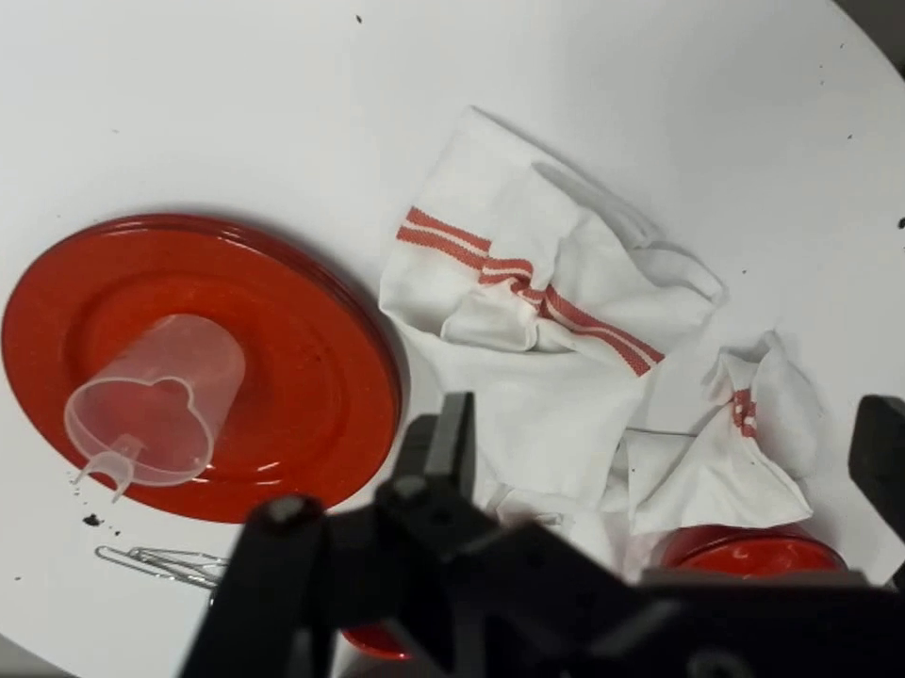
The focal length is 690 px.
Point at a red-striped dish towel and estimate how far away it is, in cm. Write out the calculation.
Location: (536, 298)
Endpoints: (390, 254), (639, 402)
Apparent size = √((639 − 390)² + (402 − 254)²) = 290 px
Physical size ≈ 19.3 cm
Distance = focal length × physical size ÷ apparent size = 690 × 19.3 ÷ 290 = 45.9 cm
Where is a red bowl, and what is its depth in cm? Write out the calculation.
Location: (742, 552)
Endpoints: (664, 551), (834, 551)
Apparent size = 834 − 664 = 170 px
Physical size ≈ 13.4 cm
Distance = focal length × physical size ÷ apparent size = 690 × 13.4 ÷ 170 = 54.4 cm
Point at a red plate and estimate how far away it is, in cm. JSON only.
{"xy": [139, 269], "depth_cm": 42.2}
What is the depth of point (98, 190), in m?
0.422
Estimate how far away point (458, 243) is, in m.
0.443
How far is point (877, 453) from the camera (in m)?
0.151
